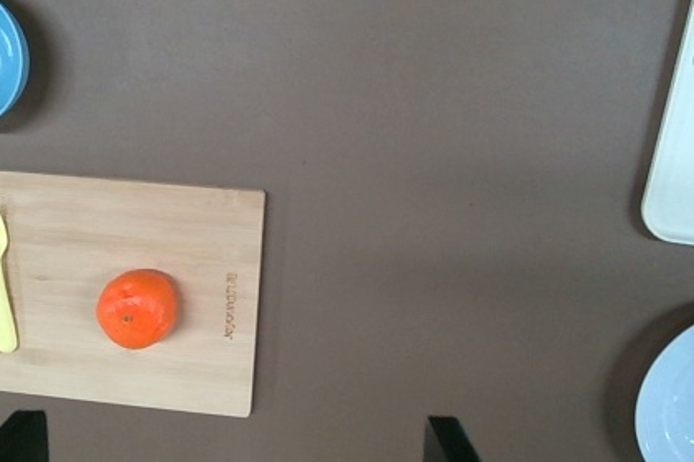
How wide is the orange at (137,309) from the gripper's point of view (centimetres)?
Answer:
7.5 centimetres
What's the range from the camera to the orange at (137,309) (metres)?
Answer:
0.593 metres
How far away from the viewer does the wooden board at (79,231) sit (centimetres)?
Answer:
64.3 centimetres
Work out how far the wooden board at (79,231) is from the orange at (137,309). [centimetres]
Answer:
11.0 centimetres
